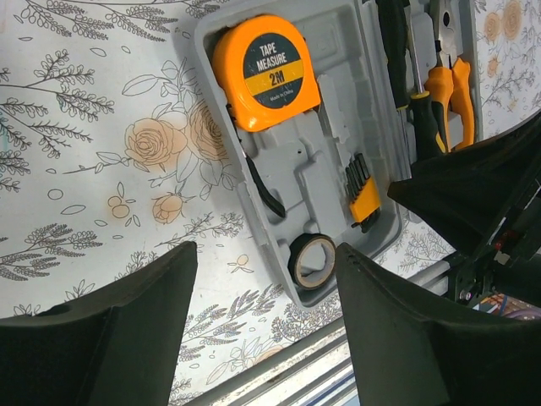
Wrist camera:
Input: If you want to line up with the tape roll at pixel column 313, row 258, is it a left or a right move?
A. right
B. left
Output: A. right
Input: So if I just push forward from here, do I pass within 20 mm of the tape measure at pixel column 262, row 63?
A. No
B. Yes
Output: A. No
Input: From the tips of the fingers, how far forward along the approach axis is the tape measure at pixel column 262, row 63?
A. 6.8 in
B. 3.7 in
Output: B. 3.7 in
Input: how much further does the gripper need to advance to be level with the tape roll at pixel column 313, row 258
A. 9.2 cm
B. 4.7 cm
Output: B. 4.7 cm
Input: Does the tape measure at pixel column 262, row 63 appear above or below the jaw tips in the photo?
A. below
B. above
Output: B. above
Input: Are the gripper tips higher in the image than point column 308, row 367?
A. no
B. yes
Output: B. yes
